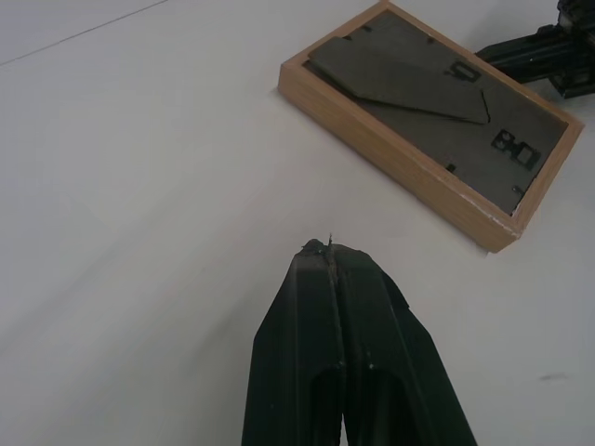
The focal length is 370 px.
In camera coordinates, the point at (323, 92) has a depth of 19.7 cm.
For the point at (156, 368) versus the point at (467, 158), closer to the camera is the point at (156, 368).
Between the point at (323, 92) and the point at (241, 200), the distance is 7.3 cm.
